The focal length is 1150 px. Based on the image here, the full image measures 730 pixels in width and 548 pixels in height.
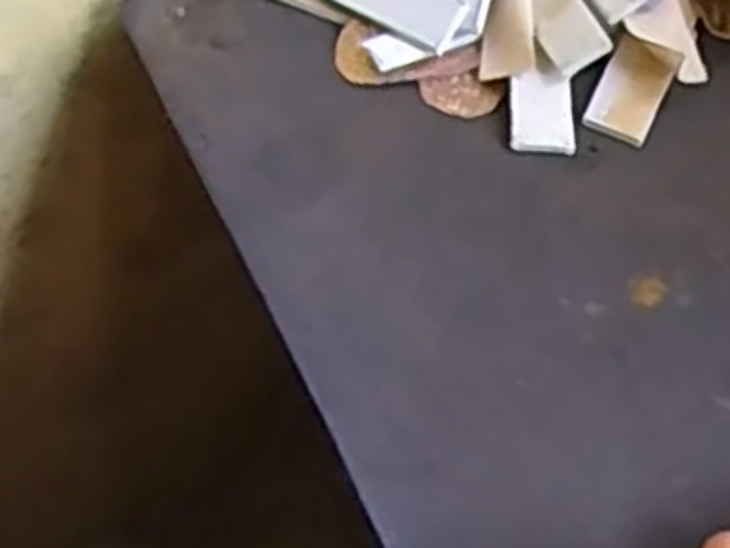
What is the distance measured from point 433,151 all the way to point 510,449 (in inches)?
4.28

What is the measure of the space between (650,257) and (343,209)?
10.0 centimetres

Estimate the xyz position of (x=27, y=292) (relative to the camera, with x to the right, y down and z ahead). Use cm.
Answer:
(-17.1, 0.9, 60.1)

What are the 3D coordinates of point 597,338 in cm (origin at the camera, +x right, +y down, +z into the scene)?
(7.1, 1.9, 35.0)

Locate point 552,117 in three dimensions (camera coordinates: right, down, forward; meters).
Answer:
(0.065, -0.054, 0.390)

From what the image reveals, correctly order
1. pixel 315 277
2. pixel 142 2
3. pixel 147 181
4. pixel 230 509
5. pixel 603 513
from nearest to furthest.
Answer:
pixel 603 513 < pixel 315 277 < pixel 142 2 < pixel 147 181 < pixel 230 509

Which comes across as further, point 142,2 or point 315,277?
point 142,2

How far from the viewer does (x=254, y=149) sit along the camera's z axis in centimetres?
39.3

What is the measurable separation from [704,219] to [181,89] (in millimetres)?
189

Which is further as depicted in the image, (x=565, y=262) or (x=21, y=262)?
(x=21, y=262)

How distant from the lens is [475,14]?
40.0 cm

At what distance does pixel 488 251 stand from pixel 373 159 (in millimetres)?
54

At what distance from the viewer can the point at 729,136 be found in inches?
15.13

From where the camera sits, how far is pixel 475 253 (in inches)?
14.46

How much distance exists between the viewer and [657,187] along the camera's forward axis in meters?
0.377

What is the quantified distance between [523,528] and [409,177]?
121 mm

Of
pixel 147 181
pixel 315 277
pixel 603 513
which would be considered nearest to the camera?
pixel 603 513

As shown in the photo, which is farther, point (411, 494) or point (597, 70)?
point (597, 70)

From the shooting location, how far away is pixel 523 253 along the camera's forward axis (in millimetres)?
366

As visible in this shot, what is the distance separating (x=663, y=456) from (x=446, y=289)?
83 millimetres

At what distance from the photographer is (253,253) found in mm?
370

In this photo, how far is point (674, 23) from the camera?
0.393 meters

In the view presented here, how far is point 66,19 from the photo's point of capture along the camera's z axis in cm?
46.9
